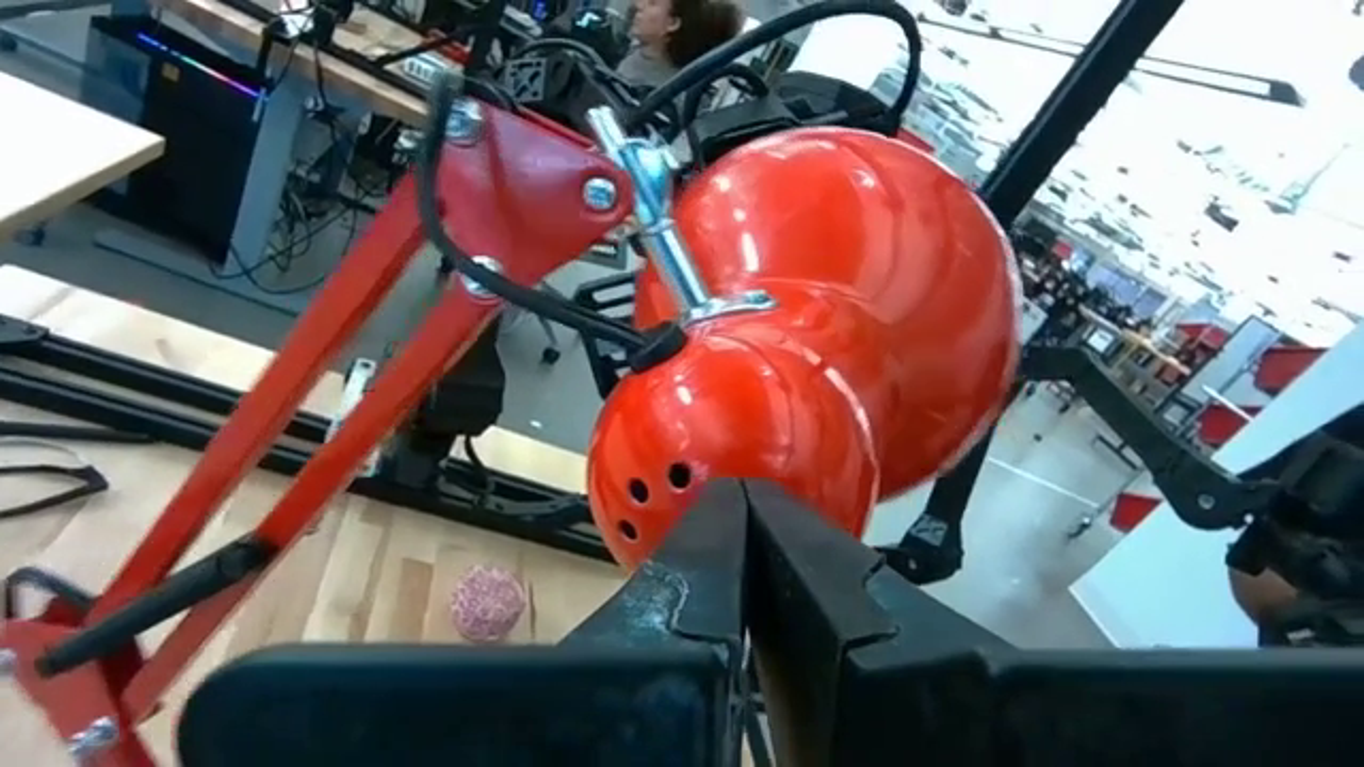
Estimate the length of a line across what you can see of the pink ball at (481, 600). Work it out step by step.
True size ≈ 6.0 cm
Edges: (457, 584), (514, 622)
Size in pixels = √((514 − 457)² + (622 − 584)²) = 69 px
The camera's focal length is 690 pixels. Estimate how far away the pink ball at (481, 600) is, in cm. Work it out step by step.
Distance from the camera = focal length × true size / size in pixels = 690 × 6.0 / 69 = 60.0 cm
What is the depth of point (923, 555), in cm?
84.4
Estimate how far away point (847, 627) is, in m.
0.061
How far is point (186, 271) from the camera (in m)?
2.055
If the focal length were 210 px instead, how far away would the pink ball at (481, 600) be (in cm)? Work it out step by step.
Distance from the camera = focal length × true size / size in pixels = 210 × 6.0 / 69 = 18.3 cm
